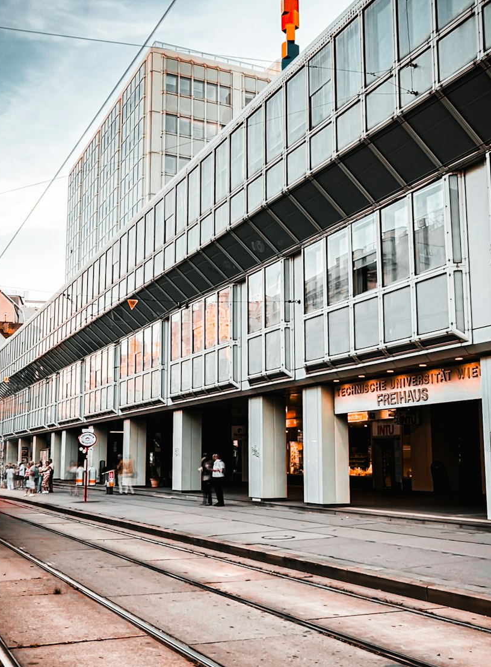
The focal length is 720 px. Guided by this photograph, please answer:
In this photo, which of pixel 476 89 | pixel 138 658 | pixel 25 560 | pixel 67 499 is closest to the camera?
pixel 138 658

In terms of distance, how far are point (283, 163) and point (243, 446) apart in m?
23.7

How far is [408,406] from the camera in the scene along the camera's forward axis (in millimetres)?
18421

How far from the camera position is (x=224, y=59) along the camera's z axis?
6358 centimetres

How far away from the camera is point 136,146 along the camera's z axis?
60836 mm

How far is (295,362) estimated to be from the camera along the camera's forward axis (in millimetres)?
21957

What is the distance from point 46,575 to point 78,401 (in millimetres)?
36990

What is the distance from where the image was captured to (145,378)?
34668 mm

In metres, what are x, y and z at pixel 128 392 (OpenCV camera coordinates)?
(-6.03, 3.05, 36.83)

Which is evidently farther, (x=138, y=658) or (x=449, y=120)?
(x=449, y=120)

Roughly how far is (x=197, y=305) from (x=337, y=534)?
1625cm

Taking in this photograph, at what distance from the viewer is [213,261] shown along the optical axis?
2679 cm

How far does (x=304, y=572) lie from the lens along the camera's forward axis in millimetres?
10923

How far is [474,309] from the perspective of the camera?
50.6ft

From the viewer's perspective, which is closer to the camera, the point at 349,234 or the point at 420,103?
the point at 420,103

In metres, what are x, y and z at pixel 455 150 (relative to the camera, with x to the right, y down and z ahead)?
(4.52, -3.95, 15.81)

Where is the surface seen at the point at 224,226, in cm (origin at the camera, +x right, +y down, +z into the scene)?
(-72, -370, 2505)

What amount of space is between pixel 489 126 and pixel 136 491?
2607cm

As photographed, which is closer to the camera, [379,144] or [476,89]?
[476,89]

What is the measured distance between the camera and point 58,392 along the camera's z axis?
52706mm

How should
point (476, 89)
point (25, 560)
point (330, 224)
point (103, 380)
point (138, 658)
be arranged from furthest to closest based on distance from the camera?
point (103, 380)
point (330, 224)
point (476, 89)
point (25, 560)
point (138, 658)

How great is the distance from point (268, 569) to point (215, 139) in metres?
19.2

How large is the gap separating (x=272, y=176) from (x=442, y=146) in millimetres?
7050
